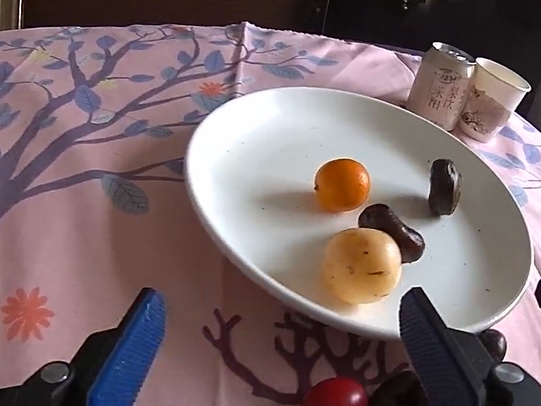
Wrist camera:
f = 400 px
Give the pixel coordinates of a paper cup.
(493,100)

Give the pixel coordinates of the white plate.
(235,171)

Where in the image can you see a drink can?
(440,86)

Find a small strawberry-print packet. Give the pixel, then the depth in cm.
I don't see a small strawberry-print packet.

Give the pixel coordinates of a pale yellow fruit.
(360,264)

